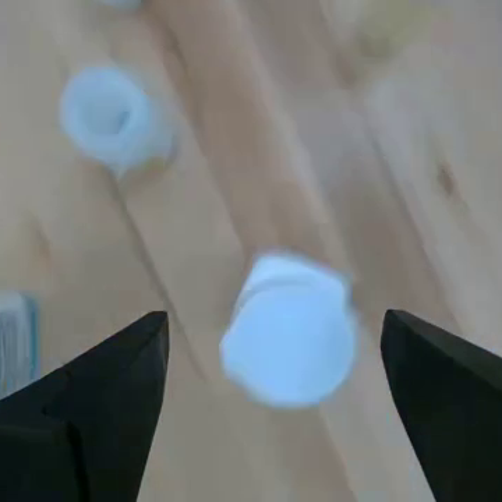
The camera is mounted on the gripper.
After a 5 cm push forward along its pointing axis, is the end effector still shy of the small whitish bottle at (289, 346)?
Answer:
No
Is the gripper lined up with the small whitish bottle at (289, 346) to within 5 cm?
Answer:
Yes
